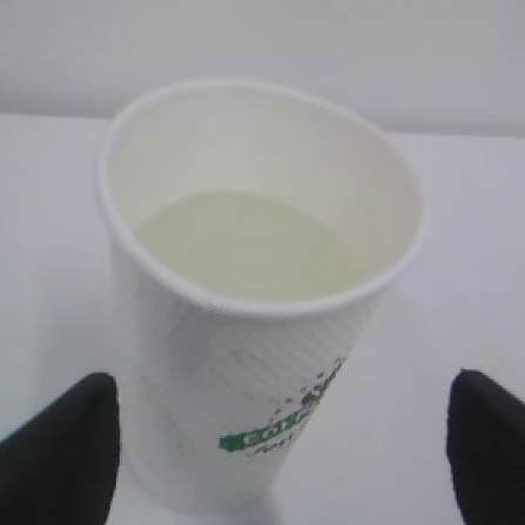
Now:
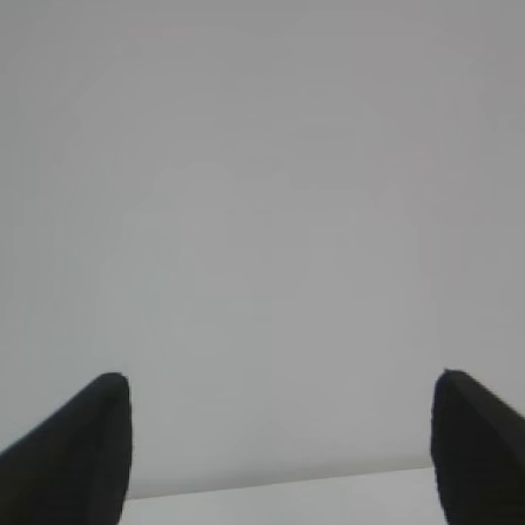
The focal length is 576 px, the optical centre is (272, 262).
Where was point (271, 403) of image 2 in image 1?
[362, 27]
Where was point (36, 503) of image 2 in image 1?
on the gripper
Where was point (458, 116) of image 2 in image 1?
out of view
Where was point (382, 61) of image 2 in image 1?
out of view
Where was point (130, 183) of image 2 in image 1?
out of view
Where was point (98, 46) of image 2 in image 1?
out of view
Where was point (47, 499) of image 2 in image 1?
on the gripper
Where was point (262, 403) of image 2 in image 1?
[350, 25]
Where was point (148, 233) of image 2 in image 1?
out of view
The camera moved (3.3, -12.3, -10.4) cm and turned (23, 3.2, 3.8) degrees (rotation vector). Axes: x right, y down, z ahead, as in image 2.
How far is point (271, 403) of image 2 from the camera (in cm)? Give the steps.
Same point in image 1: (362, 27)
Lens distortion: small
Without the rotation = (362, 27) rotated by (-23, -3.2, -3.8) degrees = (316, 267)
Parallax in y = 267 - 403 = -136 px
Pixels from centre = 267 - 262 = 5 px
Depth = (focal length * move down - pixels from centre * move ahead) / parallax = (576 * (-12.3) - 5 * (-10.4)) / (-136) = (-7084.8 - (-52)) / (-136) = -7032.8 / (-136) = 51.7 cm
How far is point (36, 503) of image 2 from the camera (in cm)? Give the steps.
Same point in image 1: it moves with the camera, so can't triangulate
Estimated depth ≈ 7.6 cm
